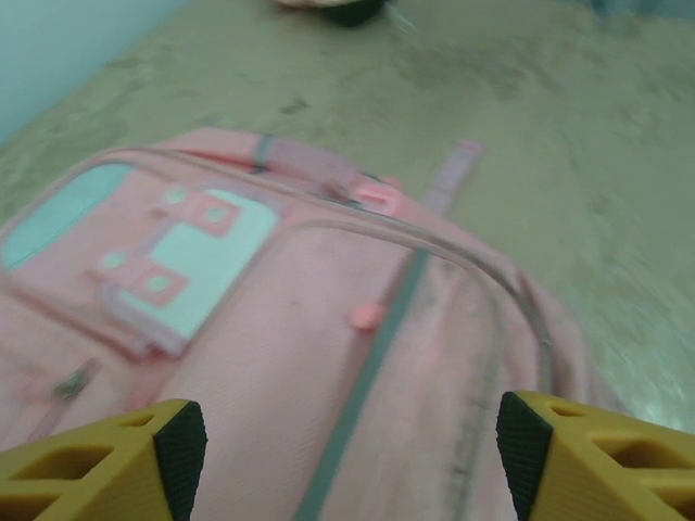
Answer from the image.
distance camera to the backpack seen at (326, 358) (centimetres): 20.9
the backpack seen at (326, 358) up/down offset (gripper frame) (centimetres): 6.4 down
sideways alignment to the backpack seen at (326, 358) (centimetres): 1.2 left
